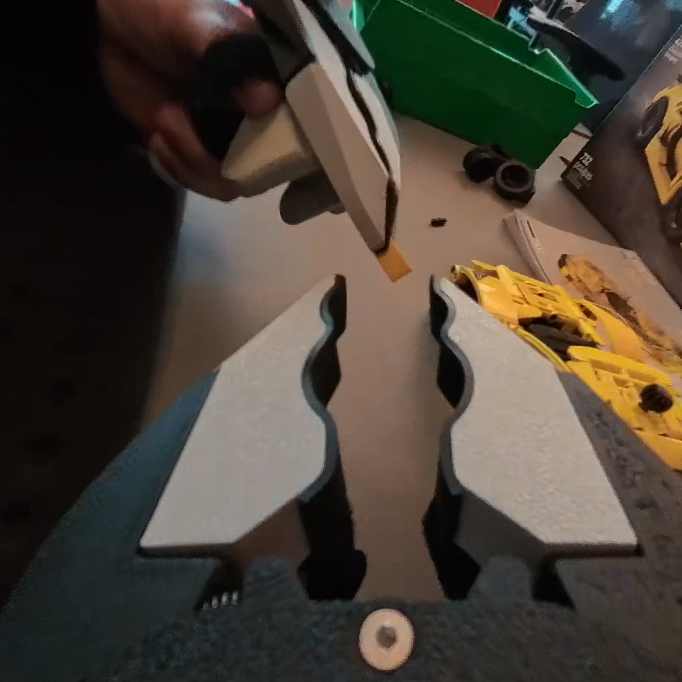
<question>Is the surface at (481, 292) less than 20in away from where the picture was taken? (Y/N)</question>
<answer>Y</answer>
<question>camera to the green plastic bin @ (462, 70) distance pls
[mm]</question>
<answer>480mm</answer>
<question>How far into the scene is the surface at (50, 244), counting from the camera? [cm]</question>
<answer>20.9cm</answer>
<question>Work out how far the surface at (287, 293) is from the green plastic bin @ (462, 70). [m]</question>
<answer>0.384m</answer>
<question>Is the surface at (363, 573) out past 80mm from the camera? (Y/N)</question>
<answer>Y</answer>
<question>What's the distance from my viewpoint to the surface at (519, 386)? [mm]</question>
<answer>87mm</answer>
